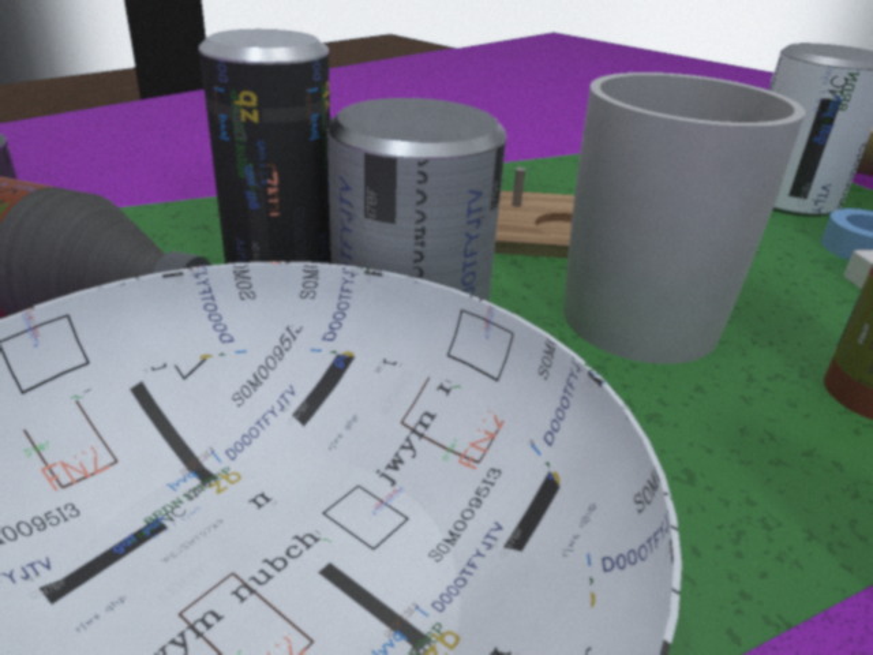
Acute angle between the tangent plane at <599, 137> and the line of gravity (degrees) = 0
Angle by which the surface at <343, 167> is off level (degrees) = 90
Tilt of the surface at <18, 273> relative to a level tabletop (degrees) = 71
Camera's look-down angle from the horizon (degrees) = 32
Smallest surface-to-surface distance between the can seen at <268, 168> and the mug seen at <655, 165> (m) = 0.12
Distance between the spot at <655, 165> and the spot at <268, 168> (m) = 0.16
